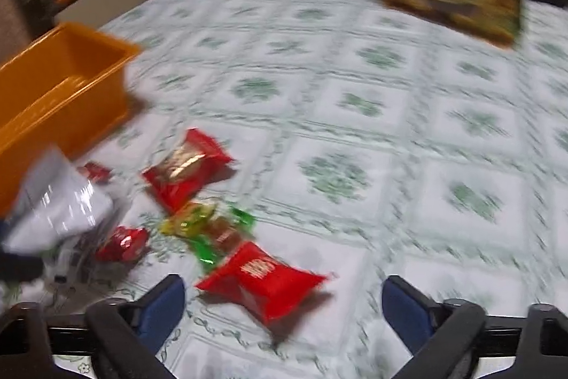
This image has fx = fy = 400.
true width of the red packet at column 178, row 176 ... 33 mm.
more distant of the orange tray / the red packet at column 178, row 176 ... The orange tray.
the red packet at column 178, row 176 max extent ... 60 mm.
d(the orange tray at column 68, row 80, the red packet at column 178, row 176) ... 299 mm.
